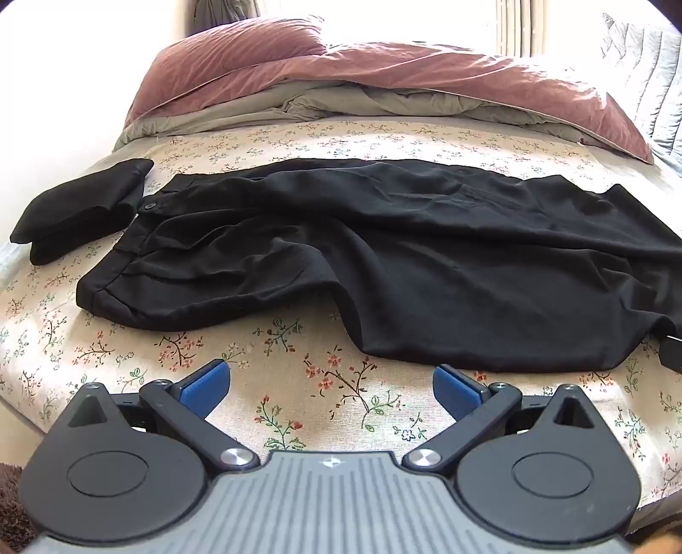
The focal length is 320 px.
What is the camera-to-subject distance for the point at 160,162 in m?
0.622

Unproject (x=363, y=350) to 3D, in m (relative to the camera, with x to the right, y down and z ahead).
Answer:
(0.025, 0.044, 0.233)

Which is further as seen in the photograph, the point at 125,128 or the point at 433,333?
the point at 125,128

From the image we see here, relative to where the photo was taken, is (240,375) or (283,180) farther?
(283,180)

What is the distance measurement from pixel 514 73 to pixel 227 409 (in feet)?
3.106

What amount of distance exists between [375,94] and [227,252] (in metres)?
0.611

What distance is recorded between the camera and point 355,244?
31.2cm

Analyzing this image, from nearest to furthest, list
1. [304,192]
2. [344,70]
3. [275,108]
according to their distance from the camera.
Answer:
[304,192] < [344,70] < [275,108]

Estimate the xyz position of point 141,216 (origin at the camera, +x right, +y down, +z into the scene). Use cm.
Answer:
(-27.6, -10.9, 39.5)

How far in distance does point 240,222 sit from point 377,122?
0.490m

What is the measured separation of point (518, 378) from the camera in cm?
20.9

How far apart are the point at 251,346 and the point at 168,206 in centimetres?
27.3

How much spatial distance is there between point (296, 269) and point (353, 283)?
0.181 feet

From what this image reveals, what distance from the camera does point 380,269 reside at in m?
0.284

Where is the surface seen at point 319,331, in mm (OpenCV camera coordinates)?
(-9, 34, 260)

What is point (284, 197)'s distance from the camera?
1.167 feet

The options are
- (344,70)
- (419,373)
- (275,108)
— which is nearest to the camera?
(419,373)

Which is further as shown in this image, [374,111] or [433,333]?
[374,111]

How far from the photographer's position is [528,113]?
2.041 feet

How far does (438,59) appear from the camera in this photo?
2.033 feet

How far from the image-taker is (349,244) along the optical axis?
317mm

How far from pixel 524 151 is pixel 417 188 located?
1.250ft

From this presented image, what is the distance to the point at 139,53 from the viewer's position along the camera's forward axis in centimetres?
128.2
